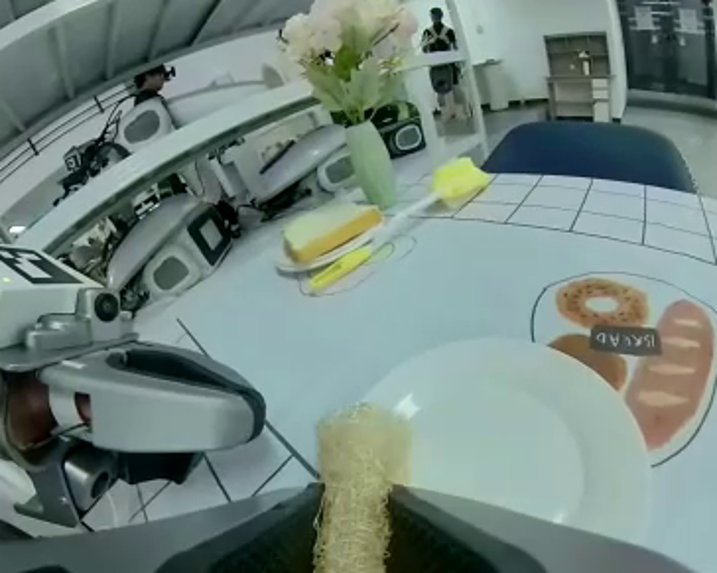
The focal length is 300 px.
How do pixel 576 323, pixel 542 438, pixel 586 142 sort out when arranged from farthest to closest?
1. pixel 586 142
2. pixel 576 323
3. pixel 542 438

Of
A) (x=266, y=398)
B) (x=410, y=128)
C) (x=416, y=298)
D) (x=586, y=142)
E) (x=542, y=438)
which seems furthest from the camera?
(x=410, y=128)

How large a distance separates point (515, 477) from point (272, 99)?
906 millimetres

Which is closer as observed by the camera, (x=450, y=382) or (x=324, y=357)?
(x=450, y=382)

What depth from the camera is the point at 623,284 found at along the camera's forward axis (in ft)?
0.603

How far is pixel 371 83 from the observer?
335 mm

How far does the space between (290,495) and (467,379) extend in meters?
0.120

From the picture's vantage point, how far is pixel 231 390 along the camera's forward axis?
0.126 m

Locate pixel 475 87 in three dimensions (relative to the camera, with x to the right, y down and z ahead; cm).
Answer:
(59.8, -105.5, 140.8)

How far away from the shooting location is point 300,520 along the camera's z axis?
7.2cm

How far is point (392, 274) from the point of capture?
0.970 ft

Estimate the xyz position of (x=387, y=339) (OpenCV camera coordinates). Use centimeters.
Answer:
(2.2, 4.0, 22.3)

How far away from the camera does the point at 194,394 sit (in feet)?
0.365

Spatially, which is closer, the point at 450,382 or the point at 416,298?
the point at 450,382

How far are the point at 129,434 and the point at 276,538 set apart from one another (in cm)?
8.6

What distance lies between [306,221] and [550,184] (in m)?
0.329

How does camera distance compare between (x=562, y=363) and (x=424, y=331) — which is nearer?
(x=562, y=363)

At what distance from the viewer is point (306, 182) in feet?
3.538

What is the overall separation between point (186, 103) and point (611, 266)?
108.6 centimetres

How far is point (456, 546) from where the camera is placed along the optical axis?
0.170ft

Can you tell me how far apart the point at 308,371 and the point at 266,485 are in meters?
0.092

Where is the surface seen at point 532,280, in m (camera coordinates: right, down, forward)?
(0.139, -0.008, 0.221)

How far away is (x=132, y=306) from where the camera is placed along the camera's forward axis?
848 mm
